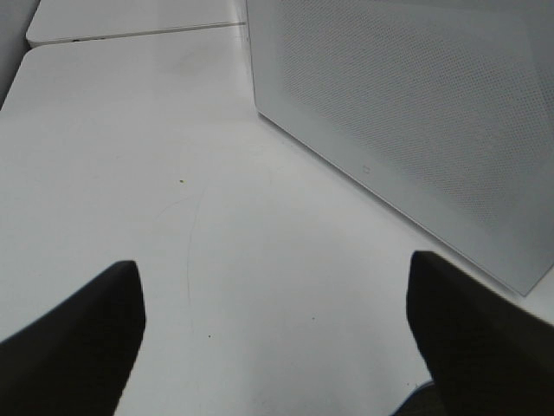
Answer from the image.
pixel (81,33) to pixel (407,76) depth separation = 0.404 m
pixel (166,143) to pixel (86,242) depth separation = 0.092 m
Euclidean distance pixel (41,352) to pixel (86,242) = 0.399 m
